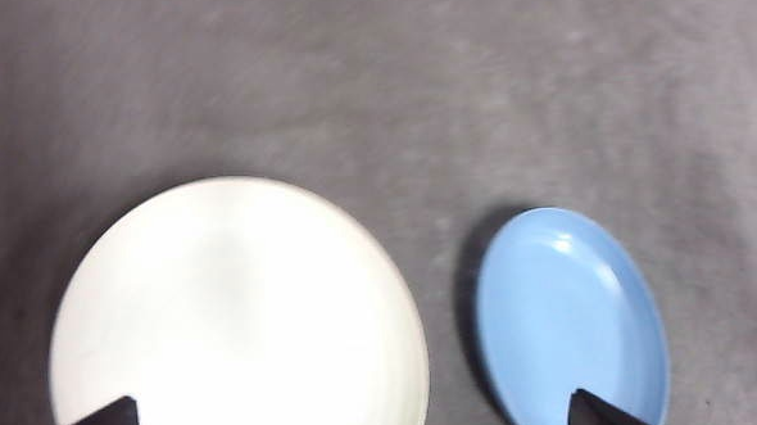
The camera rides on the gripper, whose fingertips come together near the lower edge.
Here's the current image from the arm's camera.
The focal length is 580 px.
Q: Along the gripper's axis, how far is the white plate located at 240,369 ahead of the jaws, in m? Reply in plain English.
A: Moving straight along its axis, the tool tip reaches the level of the white plate located at 240,369 after 0.176 m.
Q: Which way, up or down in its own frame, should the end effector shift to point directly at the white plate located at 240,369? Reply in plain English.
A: In the gripper's frame, pointing straight at the white plate located at 240,369 requires the gripper to move down.
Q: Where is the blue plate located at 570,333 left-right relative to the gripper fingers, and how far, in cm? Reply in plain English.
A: To line the gripper up with the blue plate located at 570,333, it needs to move 16.7 cm right.
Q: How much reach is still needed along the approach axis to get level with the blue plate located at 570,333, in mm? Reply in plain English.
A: The gripper's remaining advance to be level with the blue plate located at 570,333 is 307 mm.
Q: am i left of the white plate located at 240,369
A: no
